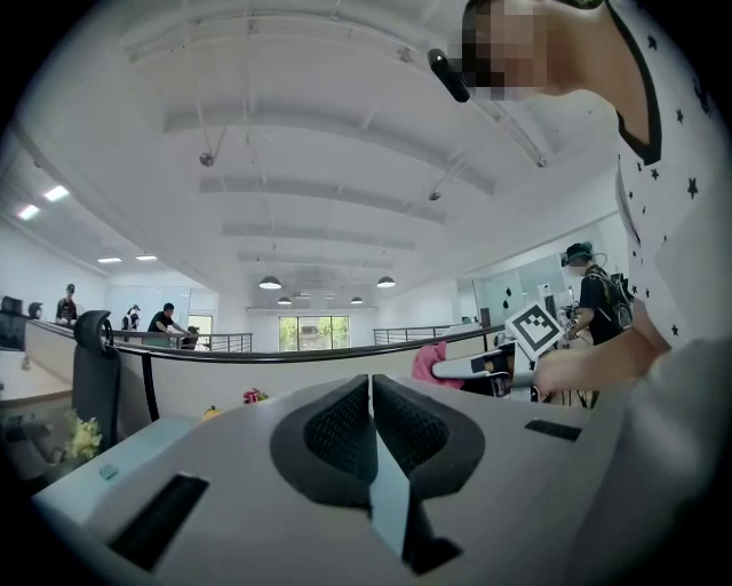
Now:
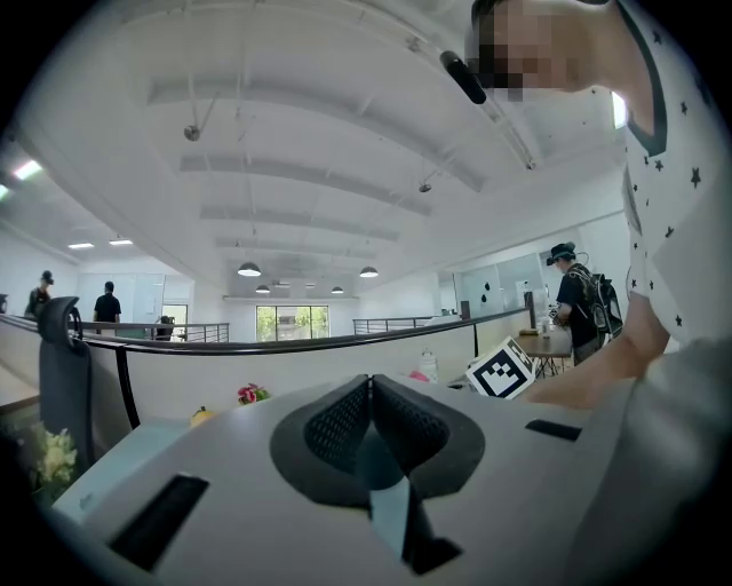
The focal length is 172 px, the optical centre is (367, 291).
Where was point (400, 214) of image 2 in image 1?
[415, 223]
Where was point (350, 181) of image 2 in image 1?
[362, 194]
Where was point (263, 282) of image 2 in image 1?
[285, 294]
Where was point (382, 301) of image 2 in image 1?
[401, 310]
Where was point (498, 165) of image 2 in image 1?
[508, 165]
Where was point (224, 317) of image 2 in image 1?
[248, 327]
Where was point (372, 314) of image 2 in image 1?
[392, 323]
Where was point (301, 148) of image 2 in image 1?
[312, 166]
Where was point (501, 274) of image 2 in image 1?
[522, 278]
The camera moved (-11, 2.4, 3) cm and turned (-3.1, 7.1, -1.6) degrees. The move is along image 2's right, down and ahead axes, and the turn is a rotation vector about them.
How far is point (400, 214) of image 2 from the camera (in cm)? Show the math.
Match in image 1: (415, 223)
Lens distortion: small
Without the rotation = (415, 223) rotated by (3.1, -7.1, 1.6) degrees = (395, 215)
Parallax in x = 395 − 400 = -5 px, too small to triangulate
Estimated depth ≈ 427.4 cm
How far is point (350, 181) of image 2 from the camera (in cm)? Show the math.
Match in image 1: (362, 194)
Lens distortion: too large to triangulate
Estimated depth ≈ 315.6 cm
